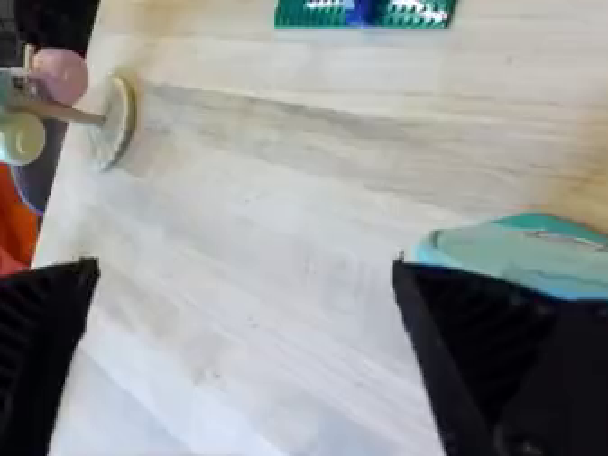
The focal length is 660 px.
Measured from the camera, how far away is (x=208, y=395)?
50.1 cm

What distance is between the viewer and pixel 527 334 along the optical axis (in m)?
0.132

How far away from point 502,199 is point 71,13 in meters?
2.164

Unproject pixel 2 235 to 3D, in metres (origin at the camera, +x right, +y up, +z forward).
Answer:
(-0.471, -0.012, 0.993)

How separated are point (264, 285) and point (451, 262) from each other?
22.5 centimetres

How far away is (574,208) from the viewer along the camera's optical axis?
0.335 metres

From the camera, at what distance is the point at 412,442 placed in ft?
1.237

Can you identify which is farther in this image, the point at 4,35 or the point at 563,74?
the point at 4,35

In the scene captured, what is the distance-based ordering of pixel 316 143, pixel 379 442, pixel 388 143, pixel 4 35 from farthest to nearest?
pixel 4 35 > pixel 316 143 > pixel 388 143 > pixel 379 442

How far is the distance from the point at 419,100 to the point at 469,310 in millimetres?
286

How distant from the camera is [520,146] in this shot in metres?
0.359

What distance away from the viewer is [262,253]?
1.587 feet

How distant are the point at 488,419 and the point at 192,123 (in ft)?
1.625

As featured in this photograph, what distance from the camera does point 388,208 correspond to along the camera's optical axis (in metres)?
0.412

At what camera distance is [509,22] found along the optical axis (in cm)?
37.4

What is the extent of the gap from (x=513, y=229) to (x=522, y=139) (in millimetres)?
67

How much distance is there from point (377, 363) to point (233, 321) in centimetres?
13.5

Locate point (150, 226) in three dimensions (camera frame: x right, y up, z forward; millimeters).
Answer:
(-141, 2, 594)

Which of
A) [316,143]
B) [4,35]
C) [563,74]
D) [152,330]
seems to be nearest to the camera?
[563,74]

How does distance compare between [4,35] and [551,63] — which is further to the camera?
[4,35]

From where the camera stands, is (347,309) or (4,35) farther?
(4,35)

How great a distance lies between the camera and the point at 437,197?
1.277 ft

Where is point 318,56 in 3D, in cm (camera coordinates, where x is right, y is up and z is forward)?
(1.0, 12.3, 47.4)
